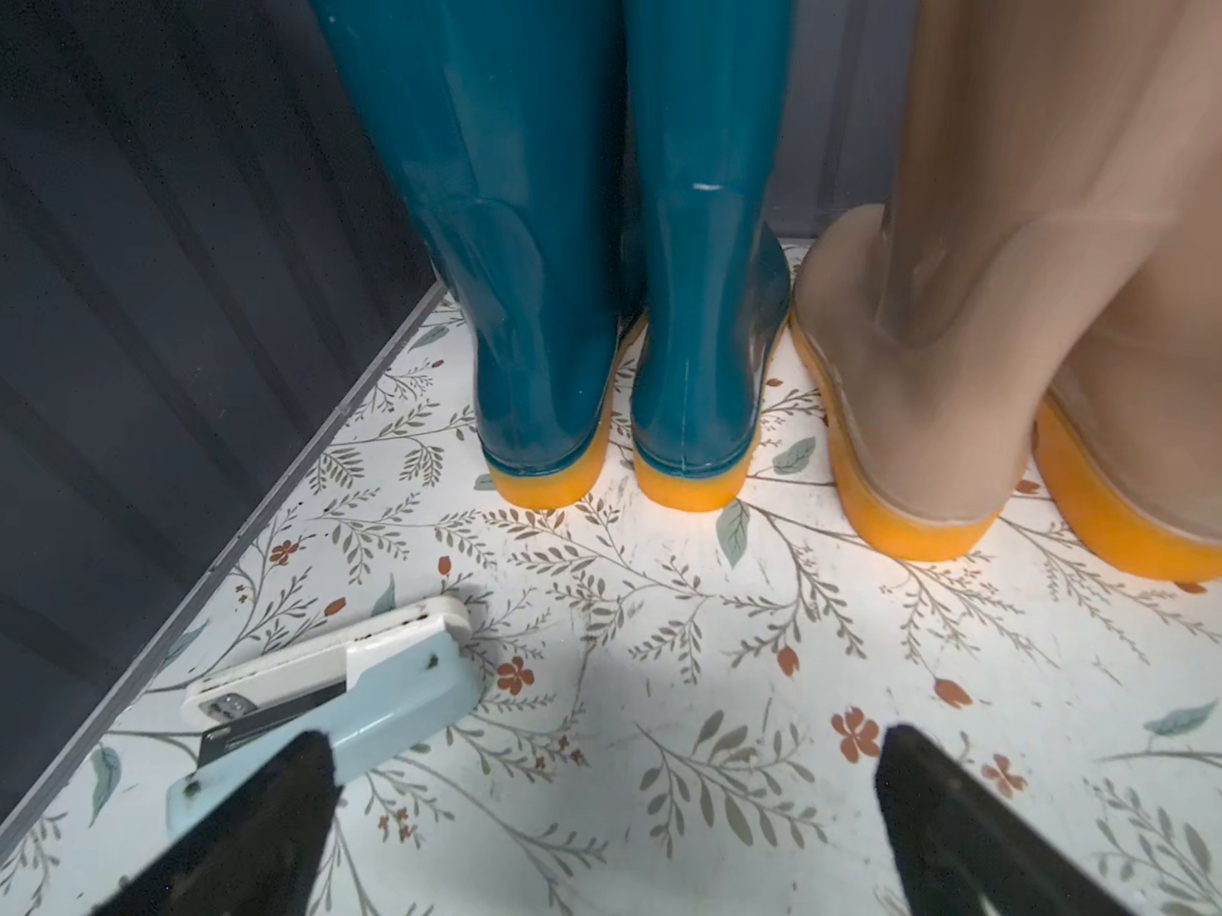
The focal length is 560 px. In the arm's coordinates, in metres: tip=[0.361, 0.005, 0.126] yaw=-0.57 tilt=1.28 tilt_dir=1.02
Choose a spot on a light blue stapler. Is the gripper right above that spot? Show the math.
Light blue stapler: pixel (339, 691)
Going straight down, the gripper lands at: (635, 891)
Error right in the image ≈ -0.100 m
Error up in the image ≈ 0.051 m
Image right, in the arm's axes = (cos(yaw), sin(yaw)) = (cos(-0.57), sin(-0.57)) = (0.842, -0.540)
Image up, in the arm's axes = (-sin(yaw), cos(yaw)) = (0.540, 0.842)
Move = error right · image right + error up · image up = -0.100 · (0.842, -0.540) + 0.051 · (0.540, 0.842) = (-0.057, 0.097) m
Target = tip + move = (0.361, 0.005) + (-0.057, 0.097) = (0.304, 0.102) m
Length of the move = √((-0.057)² + 0.097²) = 0.113 m
Lined up (within 0.02 m)? 0.113 ≥ 0.02, so no
